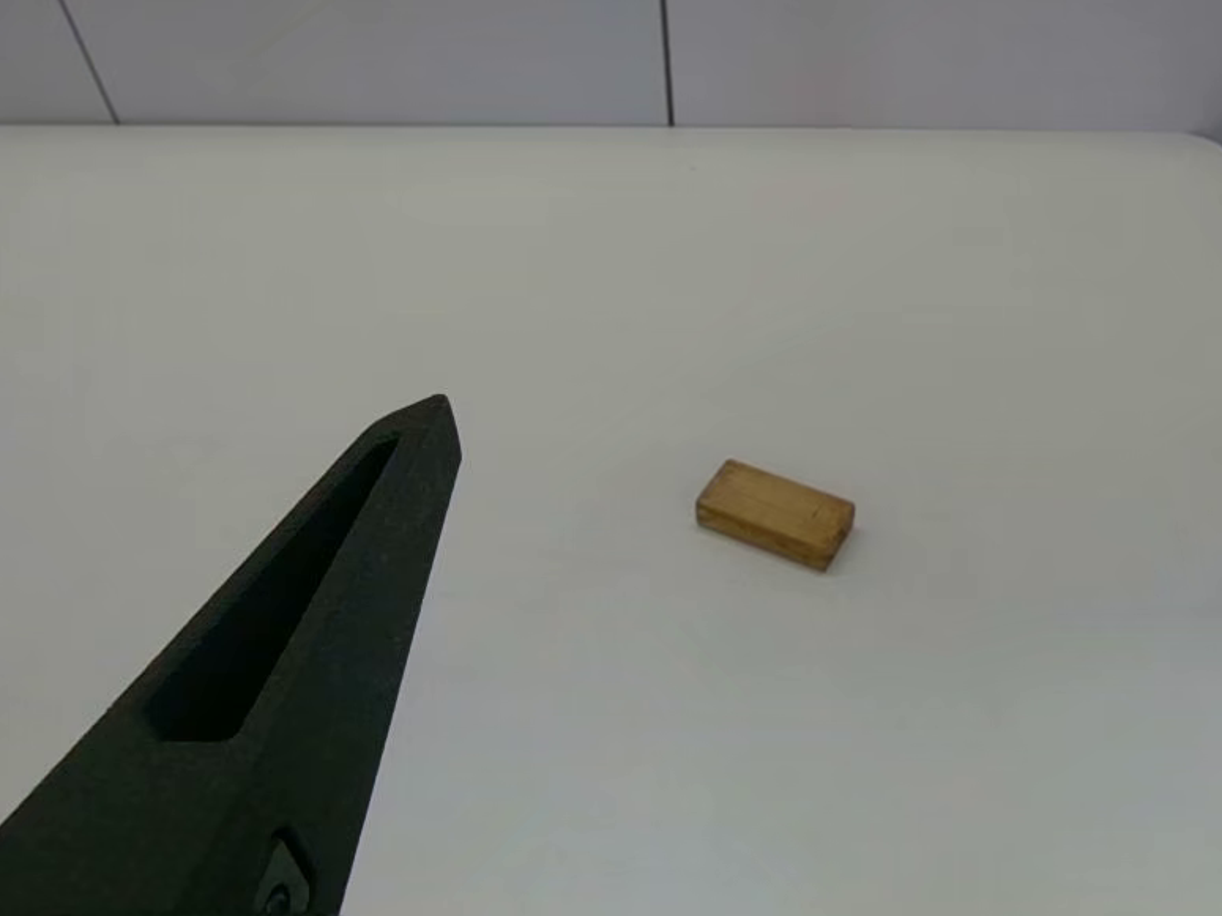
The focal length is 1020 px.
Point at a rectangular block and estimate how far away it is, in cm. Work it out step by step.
Position in the image: (774, 513)
Opposite edges: (707, 487), (844, 540)
Span in the image = √((844 − 707)² + (540 − 487)²) = 147 px
True span ≈ 6.5 cm
Distance = focal length × true span ÷ span in the image = 1020 × 6.5 ÷ 147 = 45.1 cm
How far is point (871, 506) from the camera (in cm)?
46.0
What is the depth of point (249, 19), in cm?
71.6
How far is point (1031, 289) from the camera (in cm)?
59.5
